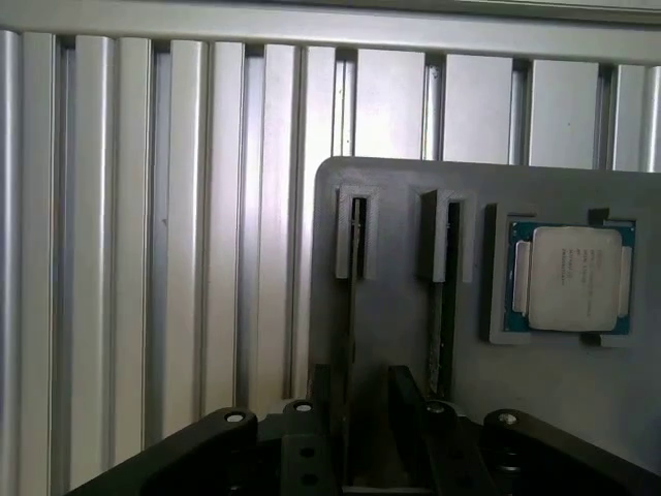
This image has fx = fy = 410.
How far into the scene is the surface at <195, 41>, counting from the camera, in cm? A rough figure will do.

17

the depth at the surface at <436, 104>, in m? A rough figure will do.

0.18

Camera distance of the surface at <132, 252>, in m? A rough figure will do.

0.18

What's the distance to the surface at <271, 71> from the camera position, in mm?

177

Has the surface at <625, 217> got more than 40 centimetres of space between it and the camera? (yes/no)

no

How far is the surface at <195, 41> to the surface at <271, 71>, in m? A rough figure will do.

0.03

